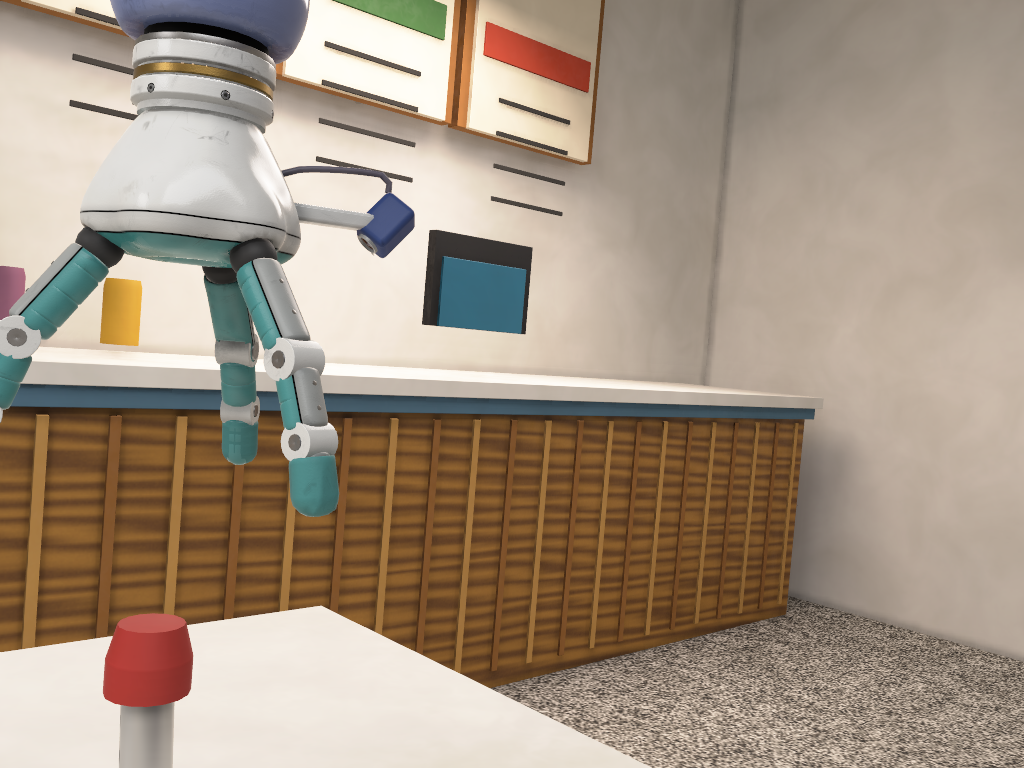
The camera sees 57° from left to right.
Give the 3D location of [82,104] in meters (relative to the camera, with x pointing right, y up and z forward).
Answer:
(-1.227, 0.799, 2.676)

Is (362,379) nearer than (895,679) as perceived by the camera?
Yes

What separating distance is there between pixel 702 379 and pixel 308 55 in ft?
9.07

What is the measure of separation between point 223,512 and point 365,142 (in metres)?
1.67

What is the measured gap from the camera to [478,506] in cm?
294.7

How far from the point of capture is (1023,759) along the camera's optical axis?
9.284ft

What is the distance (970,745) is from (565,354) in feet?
7.28

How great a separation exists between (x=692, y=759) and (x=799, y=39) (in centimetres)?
359.2

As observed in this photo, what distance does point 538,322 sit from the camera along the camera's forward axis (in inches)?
164.19

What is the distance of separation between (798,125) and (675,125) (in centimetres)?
61.4

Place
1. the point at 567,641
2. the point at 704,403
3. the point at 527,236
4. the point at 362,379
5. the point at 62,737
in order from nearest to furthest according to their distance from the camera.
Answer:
the point at 62,737, the point at 362,379, the point at 567,641, the point at 704,403, the point at 527,236

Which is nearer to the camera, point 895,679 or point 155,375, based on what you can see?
point 155,375

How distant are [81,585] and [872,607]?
3.48 m

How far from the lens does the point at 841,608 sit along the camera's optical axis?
174.61 inches

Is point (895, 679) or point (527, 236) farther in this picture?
point (527, 236)

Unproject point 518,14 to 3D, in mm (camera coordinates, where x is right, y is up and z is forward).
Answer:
(26, 1487, 3768)

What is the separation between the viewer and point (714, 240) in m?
5.00

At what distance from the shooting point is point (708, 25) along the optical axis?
4.81 m

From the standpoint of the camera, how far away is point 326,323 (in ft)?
11.28

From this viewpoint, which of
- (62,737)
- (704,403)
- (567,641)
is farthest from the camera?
(704,403)

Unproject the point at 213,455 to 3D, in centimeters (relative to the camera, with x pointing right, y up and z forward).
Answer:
(-74.4, -17.8, 233.3)

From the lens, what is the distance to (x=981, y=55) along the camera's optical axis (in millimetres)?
4053

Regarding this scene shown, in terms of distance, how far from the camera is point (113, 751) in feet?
2.35
